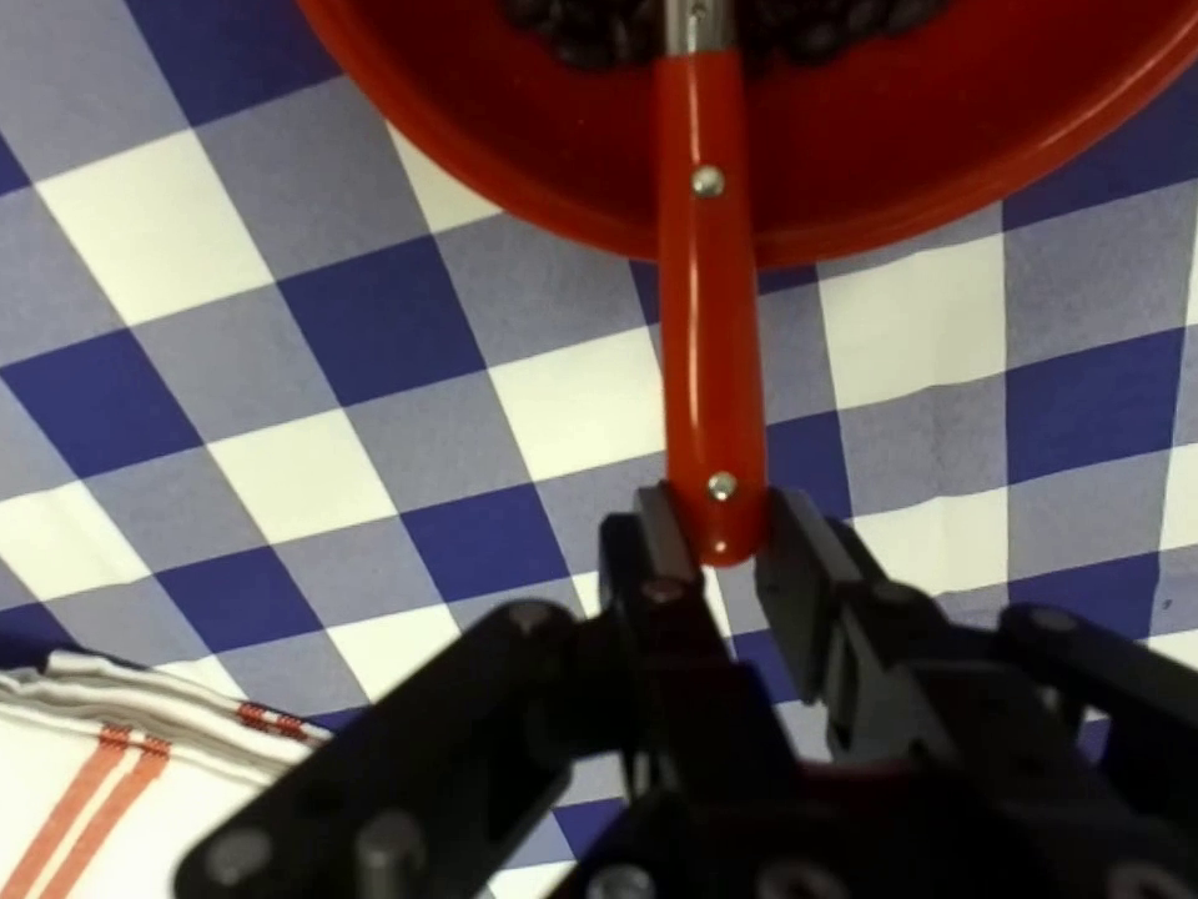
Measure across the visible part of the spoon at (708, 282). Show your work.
True span ≈ 1.7 cm
Edges: (659, 285), (755, 280)
Apparent span = sqrt((755 - 659)^2 + (285 - 280)^2) = 96 px
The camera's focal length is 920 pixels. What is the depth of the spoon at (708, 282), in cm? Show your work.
Depth = focal length * true span / apparent span = 920 * 1.7 / 96 = 16.3 cm
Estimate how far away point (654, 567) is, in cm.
14.0
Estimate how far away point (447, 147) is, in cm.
15.4
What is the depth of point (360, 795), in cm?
8.8
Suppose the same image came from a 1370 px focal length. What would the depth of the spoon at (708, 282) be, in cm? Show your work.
Depth = focal length * true span / apparent span = 1370 * 1.7 / 96 = 24.3 cm
